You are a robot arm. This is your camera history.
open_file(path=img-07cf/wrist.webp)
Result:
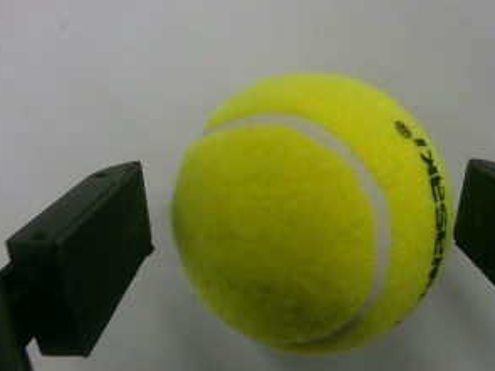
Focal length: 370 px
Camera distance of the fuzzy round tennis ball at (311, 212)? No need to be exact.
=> Around 7 cm.
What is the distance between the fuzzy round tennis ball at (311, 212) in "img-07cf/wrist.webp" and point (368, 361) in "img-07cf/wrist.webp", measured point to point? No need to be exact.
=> ~8 cm
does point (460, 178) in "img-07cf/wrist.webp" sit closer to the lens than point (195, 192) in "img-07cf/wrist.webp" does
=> No.
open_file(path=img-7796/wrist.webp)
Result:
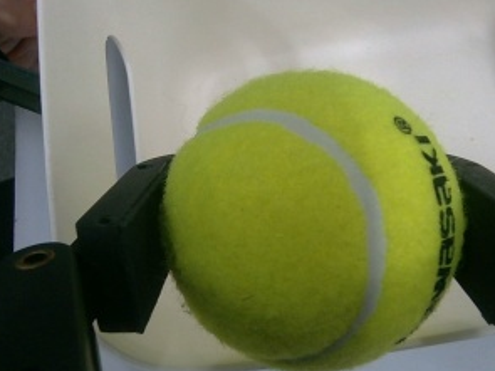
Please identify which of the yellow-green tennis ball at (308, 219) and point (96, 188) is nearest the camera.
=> The yellow-green tennis ball at (308, 219) sits closer.
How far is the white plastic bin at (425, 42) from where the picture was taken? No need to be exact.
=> I'd say 25 cm.
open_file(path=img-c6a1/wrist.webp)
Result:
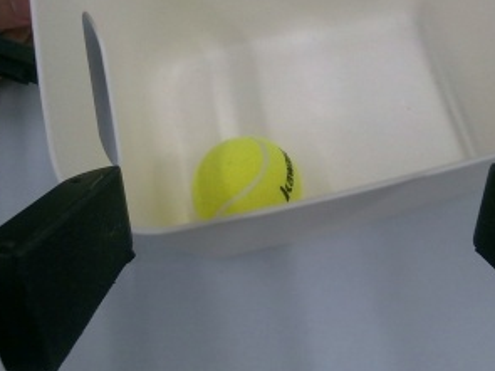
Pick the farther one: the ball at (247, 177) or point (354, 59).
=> My answer is point (354, 59).
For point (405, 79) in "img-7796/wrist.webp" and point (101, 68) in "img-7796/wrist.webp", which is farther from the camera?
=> Point (405, 79) in "img-7796/wrist.webp" is farther.
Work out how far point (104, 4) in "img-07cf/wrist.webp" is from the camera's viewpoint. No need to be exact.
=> 15 cm from the camera.
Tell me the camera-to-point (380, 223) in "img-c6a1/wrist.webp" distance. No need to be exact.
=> Looks like 26 cm.
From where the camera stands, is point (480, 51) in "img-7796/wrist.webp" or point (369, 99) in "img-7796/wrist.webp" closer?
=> Point (369, 99) in "img-7796/wrist.webp".
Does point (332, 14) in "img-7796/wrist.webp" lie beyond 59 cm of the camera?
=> No.
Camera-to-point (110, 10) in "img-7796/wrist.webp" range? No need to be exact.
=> 16 cm or so.
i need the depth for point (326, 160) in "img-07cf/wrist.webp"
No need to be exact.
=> Somewhere near 7 cm.
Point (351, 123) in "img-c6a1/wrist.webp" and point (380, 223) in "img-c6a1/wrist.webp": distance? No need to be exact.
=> Just about 8 cm.
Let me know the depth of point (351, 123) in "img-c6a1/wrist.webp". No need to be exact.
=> About 28 cm from the camera.
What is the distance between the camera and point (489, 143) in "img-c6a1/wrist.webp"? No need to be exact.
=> Its depth is about 25 cm.
